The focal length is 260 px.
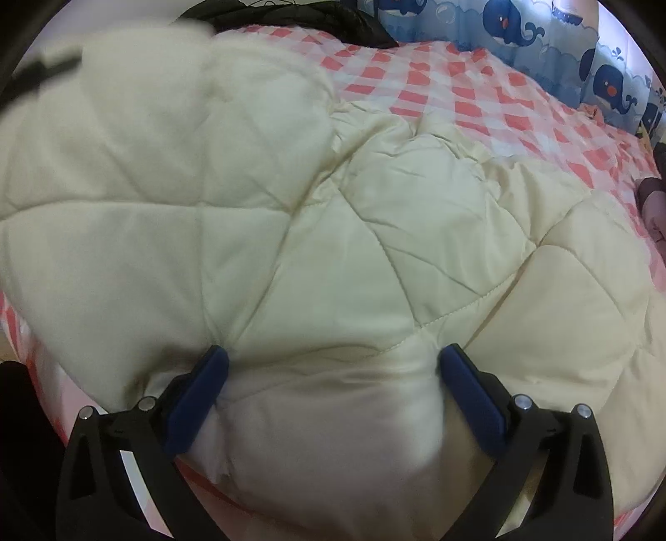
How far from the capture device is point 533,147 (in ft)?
0.939

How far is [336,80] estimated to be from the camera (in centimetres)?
43.9

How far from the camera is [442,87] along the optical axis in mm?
414

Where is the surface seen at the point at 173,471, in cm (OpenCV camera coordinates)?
(-3.7, 4.5, 3.8)

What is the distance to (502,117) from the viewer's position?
1.140ft

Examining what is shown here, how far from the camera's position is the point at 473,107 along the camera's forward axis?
0.373 metres

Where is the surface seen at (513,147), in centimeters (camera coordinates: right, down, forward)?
(27.7, -19.9, 28.0)

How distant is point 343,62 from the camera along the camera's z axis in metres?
0.478

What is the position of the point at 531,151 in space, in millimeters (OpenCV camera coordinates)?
(317, -202, 278)

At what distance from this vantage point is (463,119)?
1.110ft

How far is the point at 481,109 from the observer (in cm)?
36.9

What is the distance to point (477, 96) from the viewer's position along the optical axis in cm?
39.3
